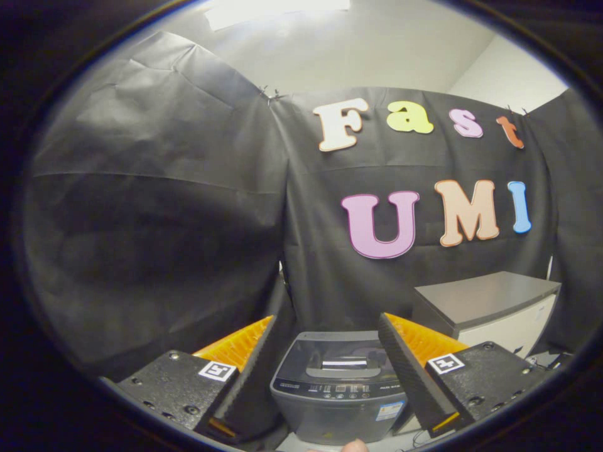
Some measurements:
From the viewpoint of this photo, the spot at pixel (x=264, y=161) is 743 millimetres away.
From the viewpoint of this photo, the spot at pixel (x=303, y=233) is 774 millimetres away.
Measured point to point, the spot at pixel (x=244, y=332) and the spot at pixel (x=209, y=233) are 415 millimetres apart.
